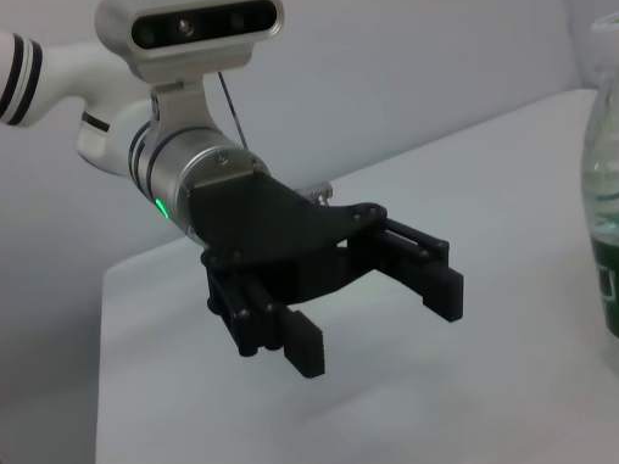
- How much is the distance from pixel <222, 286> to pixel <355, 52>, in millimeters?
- 558 mm
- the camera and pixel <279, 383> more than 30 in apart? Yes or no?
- No
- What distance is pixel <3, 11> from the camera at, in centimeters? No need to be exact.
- 69 cm
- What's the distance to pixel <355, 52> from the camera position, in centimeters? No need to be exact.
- 81 cm
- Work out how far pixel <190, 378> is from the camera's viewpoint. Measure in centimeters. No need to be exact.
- 53 cm
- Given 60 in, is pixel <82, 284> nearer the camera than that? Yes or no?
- Yes
